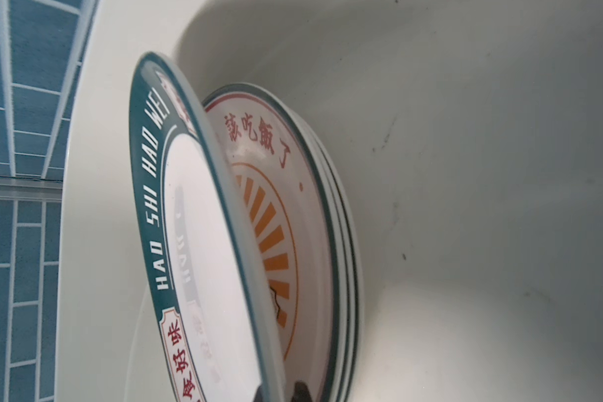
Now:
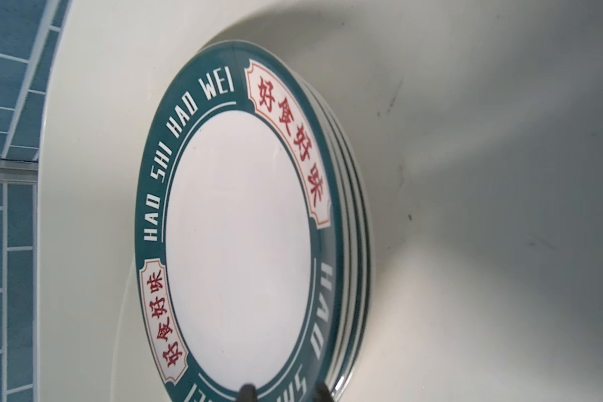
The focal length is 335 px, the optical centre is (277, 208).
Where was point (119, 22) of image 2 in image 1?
[130, 61]
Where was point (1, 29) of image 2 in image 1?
[35, 67]
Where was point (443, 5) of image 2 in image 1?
[433, 41]
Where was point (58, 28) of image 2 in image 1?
[81, 63]
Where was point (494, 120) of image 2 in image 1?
[487, 161]
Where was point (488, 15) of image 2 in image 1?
[478, 52]
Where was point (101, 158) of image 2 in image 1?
[118, 185]
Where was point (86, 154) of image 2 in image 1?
[104, 181]
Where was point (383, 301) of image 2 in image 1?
[379, 344]
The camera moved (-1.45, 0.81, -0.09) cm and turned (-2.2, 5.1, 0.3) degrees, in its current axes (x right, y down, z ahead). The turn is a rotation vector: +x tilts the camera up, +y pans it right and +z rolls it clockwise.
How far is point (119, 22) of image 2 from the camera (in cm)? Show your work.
Match in image 1: (130, 61)
Lens distortion: small, but non-square pixels can throw off triangulation
Estimated depth ≈ 16.4 cm
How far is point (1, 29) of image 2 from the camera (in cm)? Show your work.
Match in image 1: (35, 67)
Lens distortion: small, but non-square pixels can throw off triangulation
Estimated depth ≈ 24.1 cm
